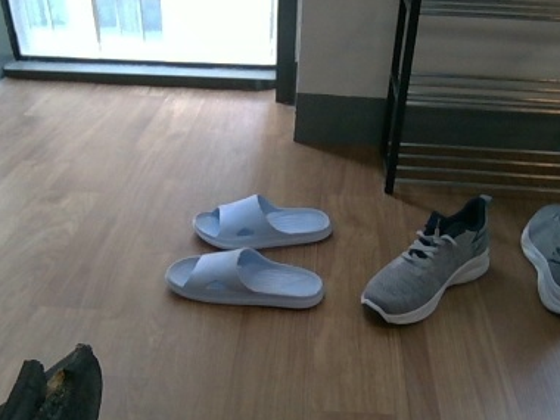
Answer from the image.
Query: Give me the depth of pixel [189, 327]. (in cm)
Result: It's 83.8 centimeters away.
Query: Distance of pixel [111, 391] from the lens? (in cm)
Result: About 73.3 centimeters from the camera.
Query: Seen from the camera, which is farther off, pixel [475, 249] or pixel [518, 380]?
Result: Farther: pixel [475, 249]
